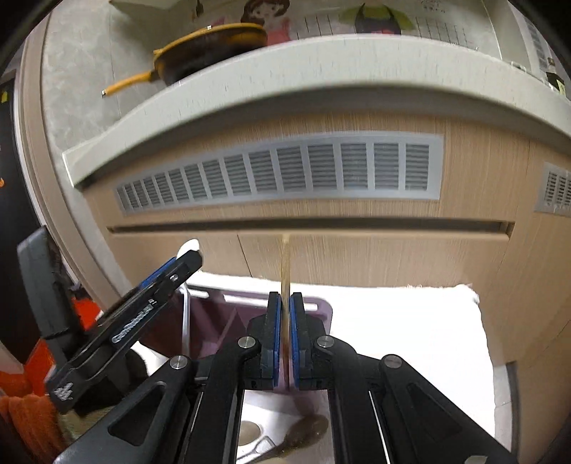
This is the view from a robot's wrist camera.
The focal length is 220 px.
which one closer to camera, point (250, 378) or point (412, 203)? Reply in plain English.

Between point (250, 378) and point (412, 203), the lens is nearest to point (250, 378).

Work out how far point (412, 203) is from point (348, 102). Measure in millimetres. Reply in plain English.

Point (348, 102) lies at a distance from point (412, 203) of about 138 mm.

Compute the depth of point (272, 374) in camera coordinates. Measure in millimetres. Reply in plain English.

Point (272, 374) sits 64 mm from the camera.

